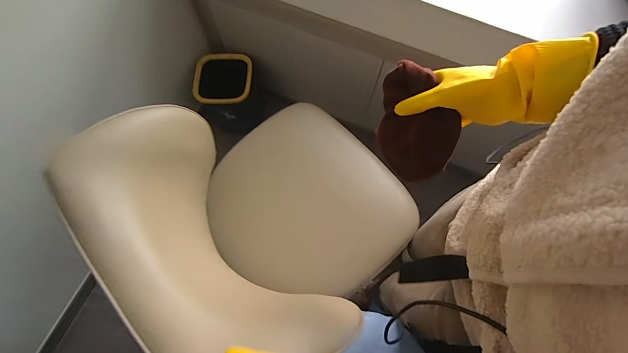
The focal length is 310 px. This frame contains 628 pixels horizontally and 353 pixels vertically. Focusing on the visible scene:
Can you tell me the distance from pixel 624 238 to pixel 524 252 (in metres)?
0.064

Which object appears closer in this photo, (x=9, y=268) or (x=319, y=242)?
(x=319, y=242)

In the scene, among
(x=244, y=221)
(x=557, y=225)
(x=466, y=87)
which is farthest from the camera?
(x=244, y=221)

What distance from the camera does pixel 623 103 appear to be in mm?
170

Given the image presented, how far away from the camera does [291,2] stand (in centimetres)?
94.5

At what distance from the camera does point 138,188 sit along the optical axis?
49.3cm

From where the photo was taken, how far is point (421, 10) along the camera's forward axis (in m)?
0.764

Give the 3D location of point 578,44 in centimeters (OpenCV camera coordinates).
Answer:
(25.4, -12.6, 29.8)

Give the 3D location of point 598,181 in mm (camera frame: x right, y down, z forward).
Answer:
(149, 2, 163)

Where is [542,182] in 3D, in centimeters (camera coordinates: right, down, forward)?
(14.5, 0.4, 19.8)

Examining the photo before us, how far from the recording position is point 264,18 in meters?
1.034

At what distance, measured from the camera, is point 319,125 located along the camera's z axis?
0.849 meters

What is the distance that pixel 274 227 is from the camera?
67.7 centimetres

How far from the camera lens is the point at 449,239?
43.4 cm

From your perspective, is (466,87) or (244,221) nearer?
(466,87)

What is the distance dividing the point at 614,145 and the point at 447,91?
210mm

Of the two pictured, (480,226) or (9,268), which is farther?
(9,268)

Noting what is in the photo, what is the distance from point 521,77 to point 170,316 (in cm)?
49.5

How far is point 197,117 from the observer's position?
65.1 cm

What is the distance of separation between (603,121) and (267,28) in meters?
1.056

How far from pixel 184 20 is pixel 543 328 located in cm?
132.8

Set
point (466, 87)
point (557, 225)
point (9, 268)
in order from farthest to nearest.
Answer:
point (9, 268), point (466, 87), point (557, 225)

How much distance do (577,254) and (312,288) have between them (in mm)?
540
